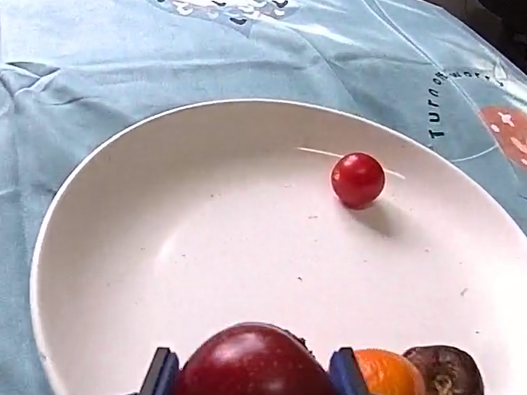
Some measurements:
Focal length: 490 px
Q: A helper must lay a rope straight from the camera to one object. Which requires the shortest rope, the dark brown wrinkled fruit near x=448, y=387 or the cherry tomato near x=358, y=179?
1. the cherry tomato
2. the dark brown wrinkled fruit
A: 2.
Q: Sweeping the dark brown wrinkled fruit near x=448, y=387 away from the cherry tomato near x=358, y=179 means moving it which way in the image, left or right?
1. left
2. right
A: 2.
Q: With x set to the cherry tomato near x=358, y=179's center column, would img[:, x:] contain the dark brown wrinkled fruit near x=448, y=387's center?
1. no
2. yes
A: 2.
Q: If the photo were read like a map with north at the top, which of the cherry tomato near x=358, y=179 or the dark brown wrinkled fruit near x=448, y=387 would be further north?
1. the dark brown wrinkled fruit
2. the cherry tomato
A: 2.
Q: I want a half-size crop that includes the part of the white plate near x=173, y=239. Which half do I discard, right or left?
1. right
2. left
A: 1.
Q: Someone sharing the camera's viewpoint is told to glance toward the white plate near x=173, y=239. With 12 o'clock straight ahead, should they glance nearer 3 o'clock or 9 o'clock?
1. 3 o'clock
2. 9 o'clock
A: 2.
